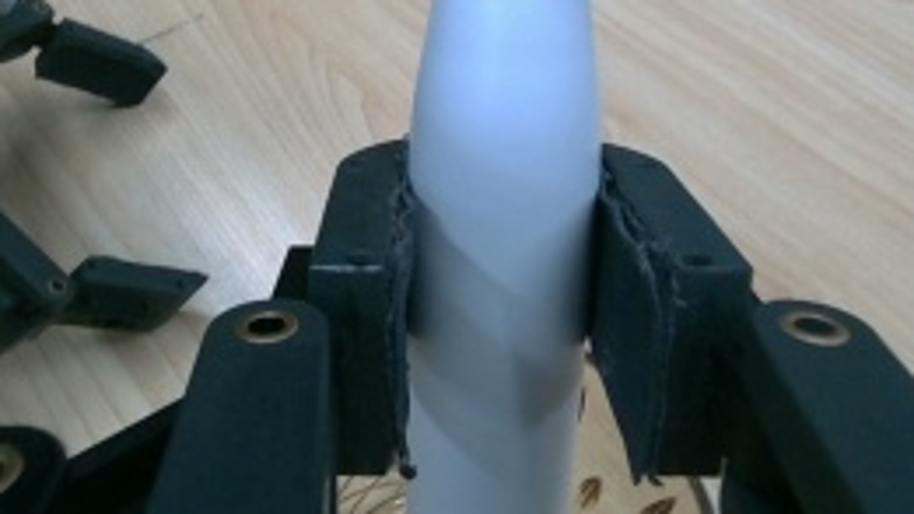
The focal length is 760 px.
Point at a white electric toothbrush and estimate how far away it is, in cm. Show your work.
Location: (502, 141)
Opposite edges: (411, 157), (597, 157)
Apparent span = 597 - 411 = 186 px
Physical span: about 2.2 cm
Distance = focal length * physical span / apparent span = 760 * 2.2 / 186 = 9.0 cm
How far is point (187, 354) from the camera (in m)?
0.235
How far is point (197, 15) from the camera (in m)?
0.329
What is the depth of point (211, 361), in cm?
6.4
